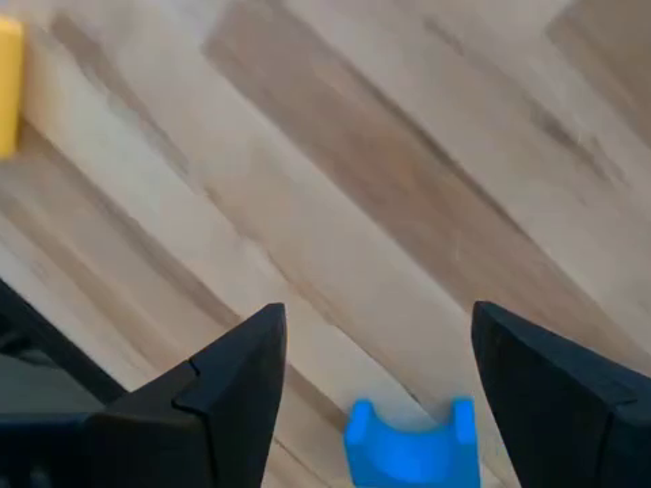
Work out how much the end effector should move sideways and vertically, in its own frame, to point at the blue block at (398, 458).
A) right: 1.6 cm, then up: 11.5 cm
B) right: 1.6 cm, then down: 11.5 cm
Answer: B)
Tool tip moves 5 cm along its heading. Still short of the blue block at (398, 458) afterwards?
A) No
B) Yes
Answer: B)
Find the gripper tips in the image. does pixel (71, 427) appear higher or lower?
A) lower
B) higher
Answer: A)
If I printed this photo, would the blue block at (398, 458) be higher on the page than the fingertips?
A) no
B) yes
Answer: A)
